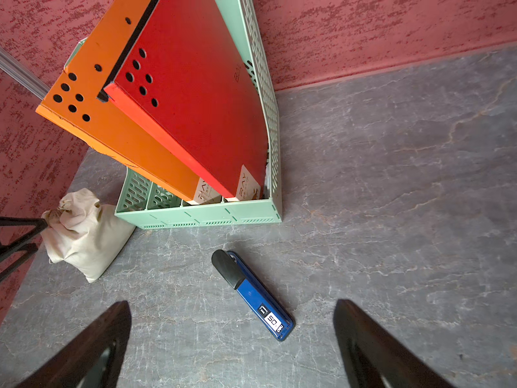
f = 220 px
- Compute the x-y correction (end-effector frame, no approach) needed to point the gripper at the orange folder located at 89,116. Reply in plain English.
- Aligning the claw with the orange folder located at 89,116 in the gripper's frame takes 16.6 centimeters to the left and 4.6 centimeters up.
- how far ahead of the gripper tips is the orange folder located at 89,116 along its axis
Reply in plain English.
- The gripper's remaining advance to be level with the orange folder located at 89,116 is 20.0 centimeters.
